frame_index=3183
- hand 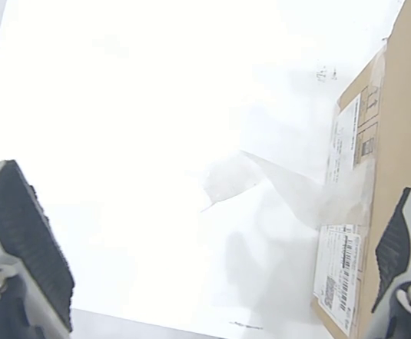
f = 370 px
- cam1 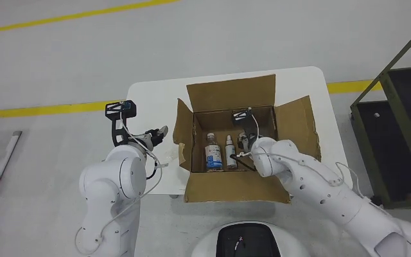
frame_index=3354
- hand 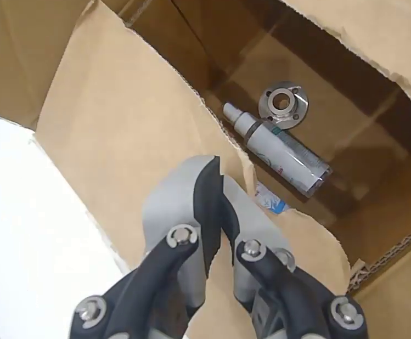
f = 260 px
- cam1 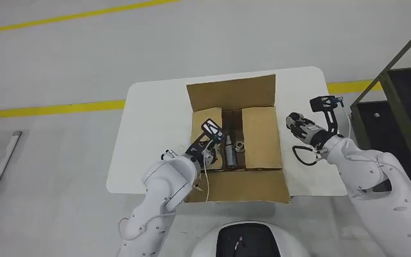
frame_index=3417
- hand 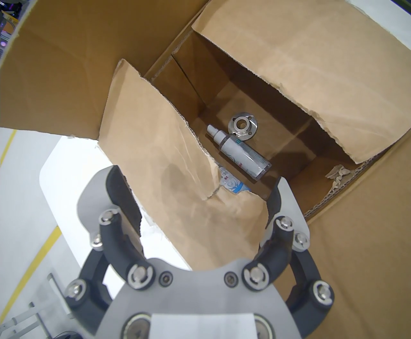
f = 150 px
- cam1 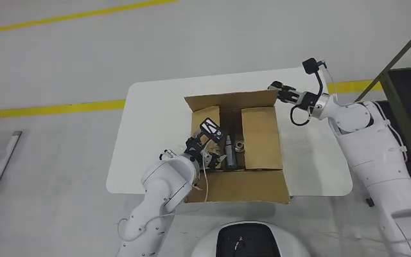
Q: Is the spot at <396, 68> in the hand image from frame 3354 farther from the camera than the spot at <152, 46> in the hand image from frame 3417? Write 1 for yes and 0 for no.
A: 0
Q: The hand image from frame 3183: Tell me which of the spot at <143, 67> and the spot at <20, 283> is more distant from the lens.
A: the spot at <143, 67>
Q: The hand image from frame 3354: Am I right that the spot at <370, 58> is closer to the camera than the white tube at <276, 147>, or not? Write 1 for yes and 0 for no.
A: 1
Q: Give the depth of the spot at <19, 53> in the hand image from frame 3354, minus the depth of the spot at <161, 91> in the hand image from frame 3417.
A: -1.3 in
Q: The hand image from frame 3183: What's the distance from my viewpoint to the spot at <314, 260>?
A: approx. 15.9 in
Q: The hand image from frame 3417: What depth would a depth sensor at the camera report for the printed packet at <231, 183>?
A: approx. 9.8 in
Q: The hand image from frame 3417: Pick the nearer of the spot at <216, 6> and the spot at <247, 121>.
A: the spot at <216, 6>
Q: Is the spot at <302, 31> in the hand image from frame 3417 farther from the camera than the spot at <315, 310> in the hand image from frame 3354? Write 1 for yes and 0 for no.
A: 1
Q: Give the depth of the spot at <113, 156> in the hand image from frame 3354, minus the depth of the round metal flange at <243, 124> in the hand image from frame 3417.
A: -5.2 in
